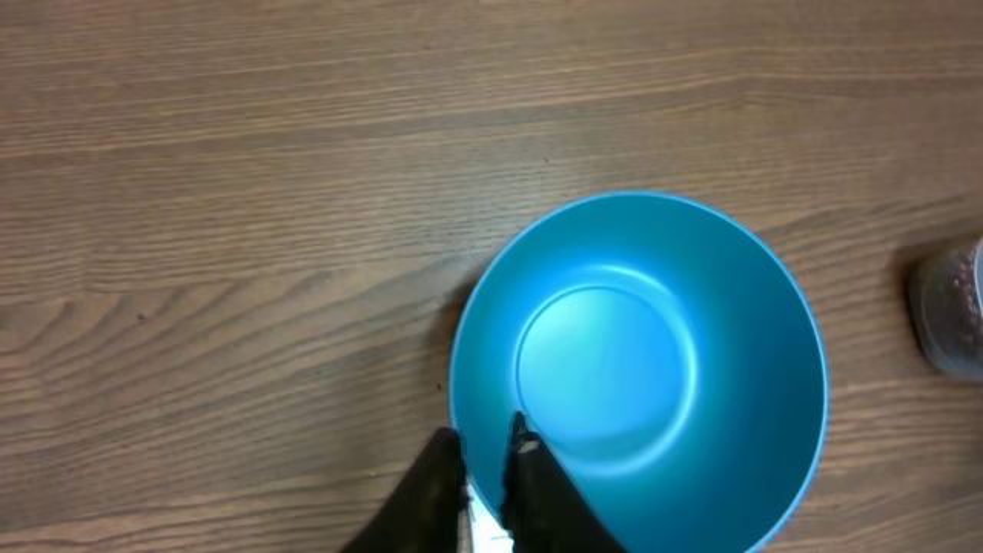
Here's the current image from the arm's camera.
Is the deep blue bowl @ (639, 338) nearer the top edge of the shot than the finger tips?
yes
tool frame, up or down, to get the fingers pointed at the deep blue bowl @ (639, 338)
down
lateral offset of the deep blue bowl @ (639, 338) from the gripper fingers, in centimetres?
8.3 cm to the right
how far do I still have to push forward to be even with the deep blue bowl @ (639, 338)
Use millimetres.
166 mm
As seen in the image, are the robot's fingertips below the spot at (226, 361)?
yes
